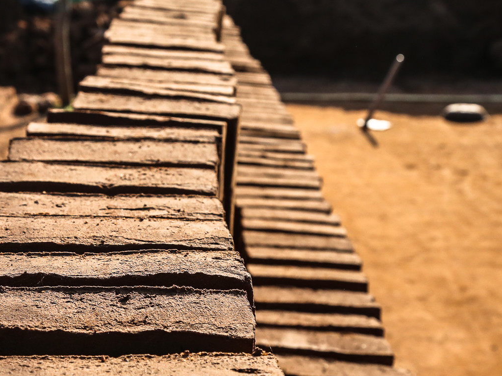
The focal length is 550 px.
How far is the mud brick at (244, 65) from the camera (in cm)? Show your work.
Edge pixels: (227, 56), (265, 71)
Real size ≈ 36.8 cm
Size in pixels = √((265 − 227)² + (71 − 56)²) = 41 px
Depth = focal length × real size ÷ size in pixels = 550 × 36.8 ÷ 41 = 493.7 cm
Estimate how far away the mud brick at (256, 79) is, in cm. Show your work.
Edge pixels: (235, 76), (271, 79)
Real size ≈ 30.6 cm
Size in pixels = √((271 − 235)² + (79 − 76)²) = 36 px
Depth = focal length × real size ÷ size in pixels = 550 × 30.6 ÷ 36 = 467.5 cm
